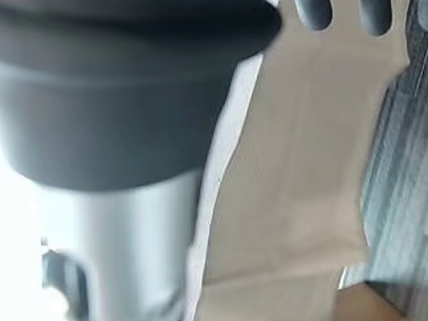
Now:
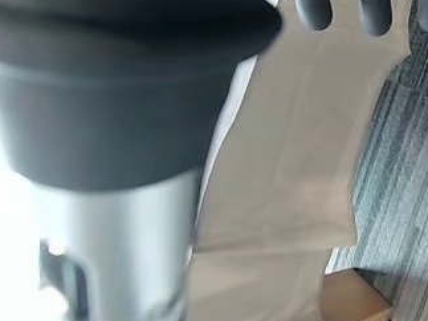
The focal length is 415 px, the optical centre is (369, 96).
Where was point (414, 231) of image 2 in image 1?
[423, 239]
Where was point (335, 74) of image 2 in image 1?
[336, 90]
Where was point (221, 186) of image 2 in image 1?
[228, 213]
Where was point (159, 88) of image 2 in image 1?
on the gripper
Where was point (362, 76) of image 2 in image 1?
[363, 89]
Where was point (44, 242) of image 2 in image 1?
moved
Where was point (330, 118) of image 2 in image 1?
[334, 134]
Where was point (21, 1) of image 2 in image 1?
on the gripper
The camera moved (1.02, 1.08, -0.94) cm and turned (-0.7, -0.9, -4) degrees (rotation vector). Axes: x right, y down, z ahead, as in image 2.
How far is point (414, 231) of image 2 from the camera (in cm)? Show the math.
In image 1: (423, 239)
Lens distortion: small
With the camera's turn undone = (423, 239) rotated by (0.7, 0.9, 4) degrees = (419, 237)
Parallax in y = 237 - 231 = 6 px, too small to triangulate
Depth ~ 81.9 cm
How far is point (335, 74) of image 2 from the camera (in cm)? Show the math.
In image 1: (336, 90)
Lens distortion: small
With the camera's turn undone = (336, 90) rotated by (0.7, 0.9, 4) degrees = (343, 83)
Parallax in y = 83 - 74 = 9 px, too small to triangulate
Depth ~ 50.7 cm
